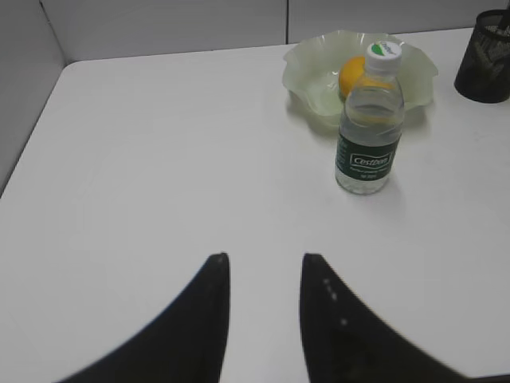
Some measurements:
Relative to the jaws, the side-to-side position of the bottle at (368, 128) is 10.8cm to the right.
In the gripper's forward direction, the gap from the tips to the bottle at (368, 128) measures 28.3cm.
